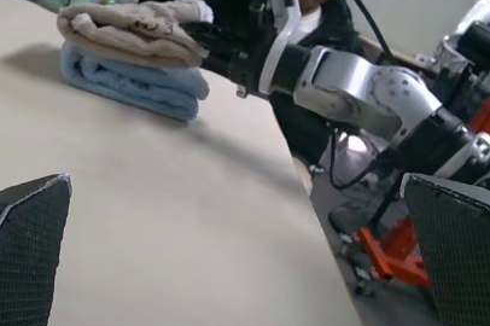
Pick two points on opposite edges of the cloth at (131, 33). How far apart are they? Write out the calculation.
Real size ≈ 12.3 cm
Edges: (62, 33), (186, 33)
Size in pixels = 186 - 62 = 124 px
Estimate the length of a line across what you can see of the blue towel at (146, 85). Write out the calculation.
Real size ≈ 14.9 cm
Edges: (62, 69), (204, 97)
Size in pixels = sqrt((204 - 62)^2 + (97 - 69)^2) = 145 px
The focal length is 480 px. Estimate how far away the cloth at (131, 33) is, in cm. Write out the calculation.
Distance from the camera = focal length * real size / size in pixels = 480 * 12.3 / 124 = 47.6 cm
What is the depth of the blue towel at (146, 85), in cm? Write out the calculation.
Distance from the camera = focal length * real size / size in pixels = 480 * 14.9 / 145 = 49.3 cm
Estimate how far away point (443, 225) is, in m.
0.087
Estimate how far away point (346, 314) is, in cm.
29.9
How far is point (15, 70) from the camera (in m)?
0.458
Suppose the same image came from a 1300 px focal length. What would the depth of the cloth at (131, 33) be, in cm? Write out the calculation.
Distance from the camera = focal length * real size / size in pixels = 1300 * 12.3 / 124 = 129.0 cm
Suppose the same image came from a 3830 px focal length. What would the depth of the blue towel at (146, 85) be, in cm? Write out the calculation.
Distance from the camera = focal length * real size / size in pixels = 3830 * 14.9 / 145 = 393.6 cm
